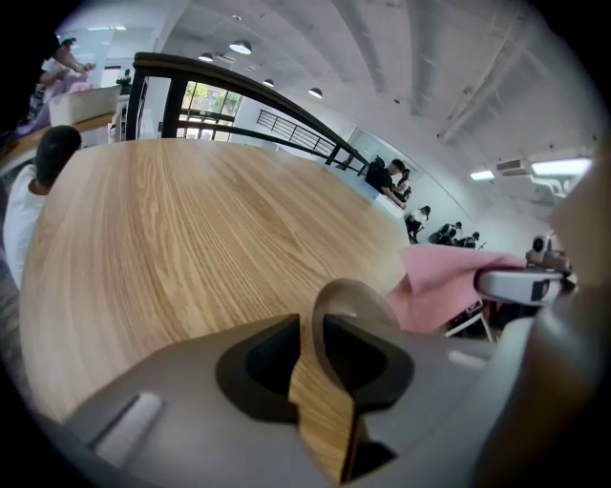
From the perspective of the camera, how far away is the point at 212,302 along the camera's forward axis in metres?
0.115

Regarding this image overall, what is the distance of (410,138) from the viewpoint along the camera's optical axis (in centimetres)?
370.8

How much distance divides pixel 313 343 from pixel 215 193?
268mm

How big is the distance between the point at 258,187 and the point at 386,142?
606.3 centimetres

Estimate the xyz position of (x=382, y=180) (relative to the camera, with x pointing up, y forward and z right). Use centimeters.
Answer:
(99.9, 202.7, 114.2)

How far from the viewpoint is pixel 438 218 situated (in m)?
4.213

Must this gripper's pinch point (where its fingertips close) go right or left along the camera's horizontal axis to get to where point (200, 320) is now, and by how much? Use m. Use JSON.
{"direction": "left", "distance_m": 0.103}

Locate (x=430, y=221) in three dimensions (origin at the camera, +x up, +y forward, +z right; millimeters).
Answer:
(826, 4414, 4464)

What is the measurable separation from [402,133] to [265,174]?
598.3 cm

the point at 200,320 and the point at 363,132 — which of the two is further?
the point at 363,132

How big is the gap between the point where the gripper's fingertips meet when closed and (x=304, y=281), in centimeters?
7.9

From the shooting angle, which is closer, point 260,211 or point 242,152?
point 260,211

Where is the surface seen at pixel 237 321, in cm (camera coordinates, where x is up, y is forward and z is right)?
(-7.2, 11.5, -6.7)

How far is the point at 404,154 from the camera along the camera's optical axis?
4.063 metres

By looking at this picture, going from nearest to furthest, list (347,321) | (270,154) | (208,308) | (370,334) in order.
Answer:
1. (370,334)
2. (347,321)
3. (208,308)
4. (270,154)

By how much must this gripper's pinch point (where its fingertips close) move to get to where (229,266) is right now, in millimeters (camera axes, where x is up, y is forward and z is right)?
(28, 39, -98)

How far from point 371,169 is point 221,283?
8.545 ft

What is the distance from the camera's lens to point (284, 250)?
209 mm

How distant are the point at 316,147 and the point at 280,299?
6.619 meters

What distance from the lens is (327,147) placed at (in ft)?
16.864

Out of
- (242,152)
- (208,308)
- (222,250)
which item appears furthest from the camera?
(242,152)

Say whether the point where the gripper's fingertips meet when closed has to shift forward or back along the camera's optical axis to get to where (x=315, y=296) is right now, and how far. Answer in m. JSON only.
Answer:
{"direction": "forward", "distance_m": 0.069}

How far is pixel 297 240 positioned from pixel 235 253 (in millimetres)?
104

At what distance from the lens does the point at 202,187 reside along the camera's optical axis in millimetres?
210

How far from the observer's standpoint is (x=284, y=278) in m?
0.176

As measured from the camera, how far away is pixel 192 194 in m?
0.186

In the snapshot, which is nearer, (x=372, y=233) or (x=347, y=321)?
(x=347, y=321)
